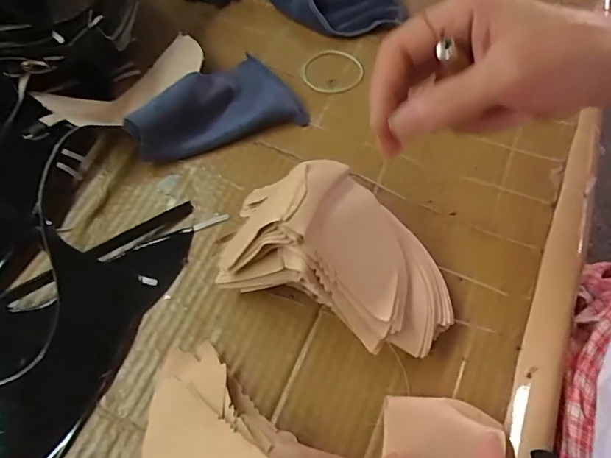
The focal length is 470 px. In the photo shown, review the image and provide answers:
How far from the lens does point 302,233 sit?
0.266 meters

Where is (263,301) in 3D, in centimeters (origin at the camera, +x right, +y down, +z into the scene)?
(-3.1, 5.3, 34.7)

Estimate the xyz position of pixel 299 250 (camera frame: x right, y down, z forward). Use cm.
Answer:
(-0.3, 1.2, 27.3)

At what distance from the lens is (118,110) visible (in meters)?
0.423

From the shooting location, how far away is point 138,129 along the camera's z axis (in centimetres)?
38.3

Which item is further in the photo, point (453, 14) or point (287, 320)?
point (287, 320)

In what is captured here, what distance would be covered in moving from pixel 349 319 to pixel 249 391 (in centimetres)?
8.8

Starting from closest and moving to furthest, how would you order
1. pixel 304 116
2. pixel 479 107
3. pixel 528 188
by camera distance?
pixel 479 107
pixel 528 188
pixel 304 116

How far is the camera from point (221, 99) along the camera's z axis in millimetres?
416

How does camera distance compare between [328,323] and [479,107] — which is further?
[328,323]

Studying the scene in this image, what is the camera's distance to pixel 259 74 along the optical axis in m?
0.443

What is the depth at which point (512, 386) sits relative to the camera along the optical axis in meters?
0.306

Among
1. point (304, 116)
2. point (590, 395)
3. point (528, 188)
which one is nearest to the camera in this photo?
point (590, 395)

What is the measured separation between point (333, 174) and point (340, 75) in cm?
19.0

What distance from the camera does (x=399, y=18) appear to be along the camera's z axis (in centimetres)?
46.9

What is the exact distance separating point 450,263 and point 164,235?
8.68 inches

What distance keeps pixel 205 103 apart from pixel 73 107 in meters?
0.113

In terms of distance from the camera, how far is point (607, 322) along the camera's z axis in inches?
13.06

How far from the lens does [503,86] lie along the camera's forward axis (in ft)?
0.721

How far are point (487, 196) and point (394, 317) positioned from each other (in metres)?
0.148

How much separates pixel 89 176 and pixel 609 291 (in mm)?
440

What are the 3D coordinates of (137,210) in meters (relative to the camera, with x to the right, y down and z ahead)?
(-0.138, -0.015, 0.389)

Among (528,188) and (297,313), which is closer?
(297,313)
